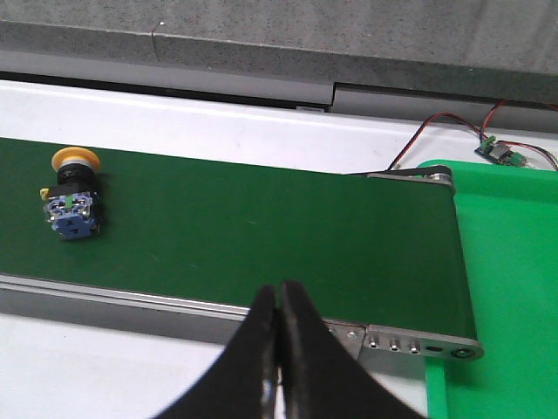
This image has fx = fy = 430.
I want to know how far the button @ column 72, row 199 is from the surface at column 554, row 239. That's roughly 45.3cm.
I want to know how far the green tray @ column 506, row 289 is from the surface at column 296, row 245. That's roughly 20.5cm.
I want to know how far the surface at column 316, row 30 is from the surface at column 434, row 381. That's roughly 41.2cm.
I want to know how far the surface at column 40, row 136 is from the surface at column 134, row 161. That's roughly 20.2cm.
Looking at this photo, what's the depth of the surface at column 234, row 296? Roughly 31.6cm.
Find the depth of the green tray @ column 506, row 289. The green tray @ column 506, row 289 sits about 39.7cm away.
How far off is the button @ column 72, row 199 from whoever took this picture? It's roughly 33.6cm from the lens.
